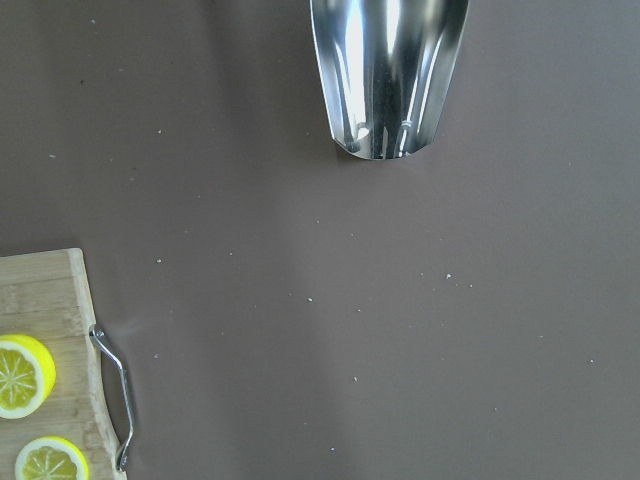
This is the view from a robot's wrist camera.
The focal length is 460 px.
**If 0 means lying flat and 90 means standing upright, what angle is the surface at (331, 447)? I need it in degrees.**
0°

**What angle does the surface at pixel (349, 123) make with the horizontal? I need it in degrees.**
25°

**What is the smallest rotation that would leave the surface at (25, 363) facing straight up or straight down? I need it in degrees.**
1°

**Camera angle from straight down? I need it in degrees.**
8°

